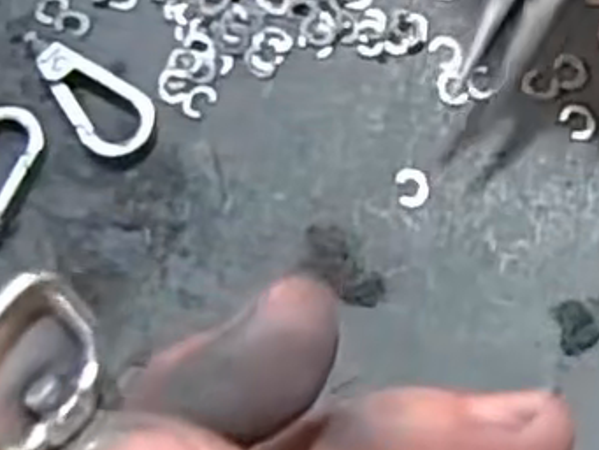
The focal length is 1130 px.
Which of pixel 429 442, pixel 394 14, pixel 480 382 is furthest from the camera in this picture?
pixel 394 14

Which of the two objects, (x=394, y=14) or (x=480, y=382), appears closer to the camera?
(x=480, y=382)

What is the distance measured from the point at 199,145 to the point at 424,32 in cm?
5.4

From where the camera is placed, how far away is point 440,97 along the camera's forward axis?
23.8cm

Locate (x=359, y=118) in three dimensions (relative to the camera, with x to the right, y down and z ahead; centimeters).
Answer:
(1.3, -2.3, 24.0)

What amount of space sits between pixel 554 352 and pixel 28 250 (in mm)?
111

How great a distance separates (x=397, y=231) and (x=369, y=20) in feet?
0.157

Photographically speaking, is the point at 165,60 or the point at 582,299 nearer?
the point at 582,299

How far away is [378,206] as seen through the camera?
23.3cm

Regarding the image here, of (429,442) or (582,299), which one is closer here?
(429,442)

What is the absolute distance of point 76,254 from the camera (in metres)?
0.239

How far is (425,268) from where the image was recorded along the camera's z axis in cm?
22.9

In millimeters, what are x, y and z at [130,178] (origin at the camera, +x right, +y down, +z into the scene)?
(-36, -10, 243)

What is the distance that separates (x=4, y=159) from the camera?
244 mm

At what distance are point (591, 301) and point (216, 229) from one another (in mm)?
78

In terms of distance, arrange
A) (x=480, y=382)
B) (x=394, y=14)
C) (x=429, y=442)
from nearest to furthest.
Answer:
1. (x=429, y=442)
2. (x=480, y=382)
3. (x=394, y=14)

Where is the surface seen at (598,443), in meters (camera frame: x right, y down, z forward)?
(0.057, 0.042, 0.215)

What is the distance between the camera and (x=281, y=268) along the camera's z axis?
23.2cm

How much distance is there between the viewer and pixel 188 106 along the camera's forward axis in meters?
0.245

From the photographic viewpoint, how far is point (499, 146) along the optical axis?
0.767ft

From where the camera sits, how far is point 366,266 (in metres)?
0.230

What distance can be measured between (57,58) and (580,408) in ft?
0.432

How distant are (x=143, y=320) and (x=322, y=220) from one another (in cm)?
4.2
